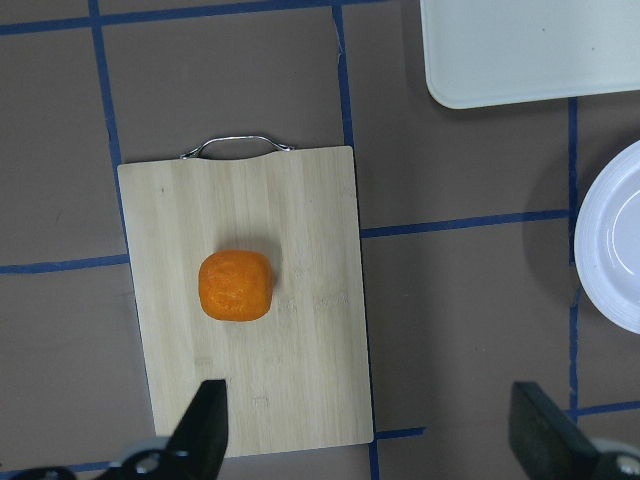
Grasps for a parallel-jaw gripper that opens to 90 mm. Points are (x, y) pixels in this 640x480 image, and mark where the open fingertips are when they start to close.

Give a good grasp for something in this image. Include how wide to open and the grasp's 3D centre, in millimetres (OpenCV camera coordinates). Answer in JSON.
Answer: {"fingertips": [[190, 282], [283, 284]], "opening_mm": 89, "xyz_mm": [-83, 40, 452]}

